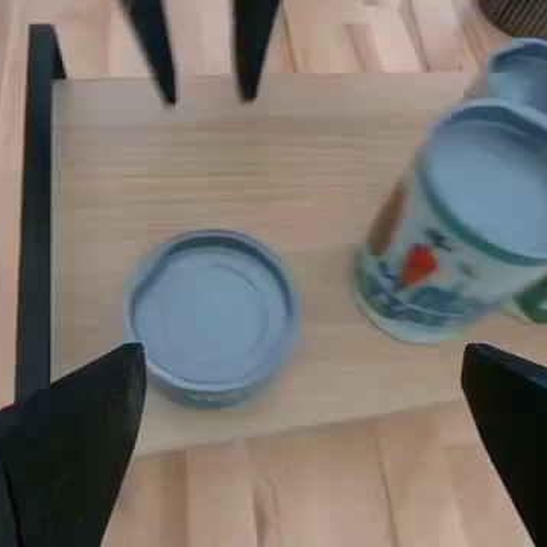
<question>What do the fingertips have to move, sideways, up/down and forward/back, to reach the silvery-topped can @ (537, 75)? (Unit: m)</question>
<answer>right: 0.117, then up: 0.064, then forward: 0.156</answer>
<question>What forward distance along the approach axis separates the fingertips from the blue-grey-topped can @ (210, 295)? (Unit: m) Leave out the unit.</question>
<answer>0.074</answer>
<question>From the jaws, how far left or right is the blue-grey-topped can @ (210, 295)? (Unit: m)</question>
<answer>left: 0.032</answer>
